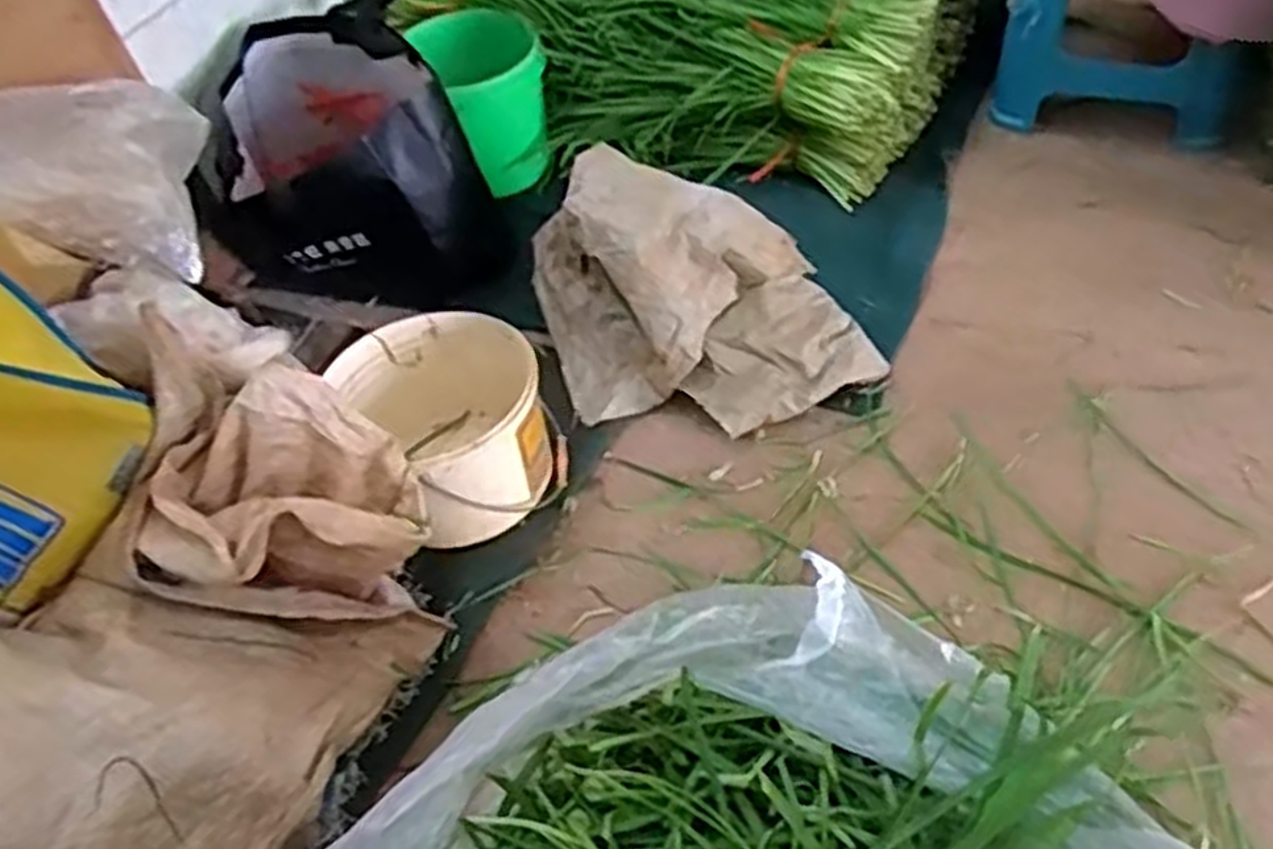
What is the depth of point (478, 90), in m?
1.267
